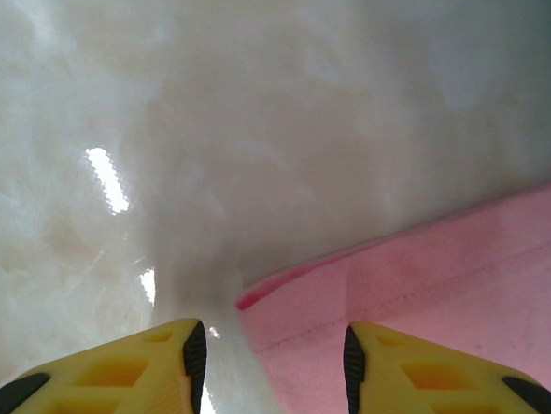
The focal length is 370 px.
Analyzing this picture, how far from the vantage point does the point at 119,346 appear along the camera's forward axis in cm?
7.5

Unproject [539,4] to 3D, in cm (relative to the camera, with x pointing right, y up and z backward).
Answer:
(6.6, 5.0, -9.1)

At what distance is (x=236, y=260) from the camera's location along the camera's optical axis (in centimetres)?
10.2

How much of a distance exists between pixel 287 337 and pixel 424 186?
0.057 m

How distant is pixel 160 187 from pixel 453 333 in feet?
0.308

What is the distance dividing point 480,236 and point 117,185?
100 millimetres

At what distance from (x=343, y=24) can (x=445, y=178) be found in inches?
1.90

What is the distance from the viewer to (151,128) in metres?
0.094

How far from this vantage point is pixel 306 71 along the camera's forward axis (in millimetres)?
92

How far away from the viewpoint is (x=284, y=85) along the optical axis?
0.093 meters

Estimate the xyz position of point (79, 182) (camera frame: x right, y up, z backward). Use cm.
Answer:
(-5.2, 0.6, -9.6)

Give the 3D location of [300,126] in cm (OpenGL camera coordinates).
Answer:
(0.6, 2.1, -9.5)

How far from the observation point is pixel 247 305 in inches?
4.10

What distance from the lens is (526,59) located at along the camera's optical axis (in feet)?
0.306

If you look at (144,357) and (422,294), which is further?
(422,294)

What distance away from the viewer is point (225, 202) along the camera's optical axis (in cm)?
9.9

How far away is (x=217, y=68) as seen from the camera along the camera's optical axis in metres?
0.092

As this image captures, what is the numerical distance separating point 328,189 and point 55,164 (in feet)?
0.237

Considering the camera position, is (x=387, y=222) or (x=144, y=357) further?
(x=387, y=222)

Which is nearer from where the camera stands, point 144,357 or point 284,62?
point 144,357

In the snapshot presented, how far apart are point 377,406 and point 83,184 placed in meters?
0.087
